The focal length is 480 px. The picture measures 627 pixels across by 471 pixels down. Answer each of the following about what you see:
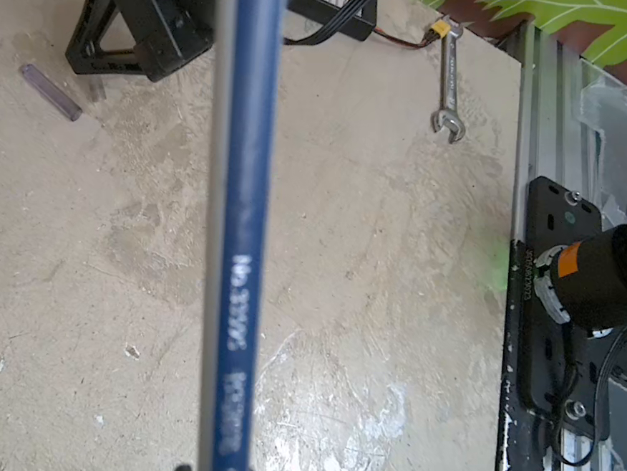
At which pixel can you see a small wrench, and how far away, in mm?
[448,84], 489 mm

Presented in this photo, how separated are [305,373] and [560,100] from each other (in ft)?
1.374

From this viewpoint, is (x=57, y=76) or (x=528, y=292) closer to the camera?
(x=57, y=76)

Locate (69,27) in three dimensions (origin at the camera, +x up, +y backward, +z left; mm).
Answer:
(144, -323, 179)

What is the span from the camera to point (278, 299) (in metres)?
0.325

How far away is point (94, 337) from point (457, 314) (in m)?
0.265

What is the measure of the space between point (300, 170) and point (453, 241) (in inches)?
5.41

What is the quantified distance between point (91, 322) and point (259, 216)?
0.798 feet

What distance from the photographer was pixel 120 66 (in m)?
0.276

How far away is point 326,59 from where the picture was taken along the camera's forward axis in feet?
1.423

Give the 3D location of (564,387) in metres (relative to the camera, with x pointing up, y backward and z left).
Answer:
(-0.103, -0.400, -0.175)

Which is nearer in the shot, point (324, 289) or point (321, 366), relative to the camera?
point (321, 366)

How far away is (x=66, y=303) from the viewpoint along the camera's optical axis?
0.257 metres

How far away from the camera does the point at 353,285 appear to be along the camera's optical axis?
14.08 inches

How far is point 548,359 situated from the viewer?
0.408m

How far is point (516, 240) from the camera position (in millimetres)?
453

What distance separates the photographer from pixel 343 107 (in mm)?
421

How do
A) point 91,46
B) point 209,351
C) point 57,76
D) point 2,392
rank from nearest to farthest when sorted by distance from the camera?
point 209,351 < point 2,392 < point 91,46 < point 57,76

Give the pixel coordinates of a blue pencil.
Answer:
(242, 246)
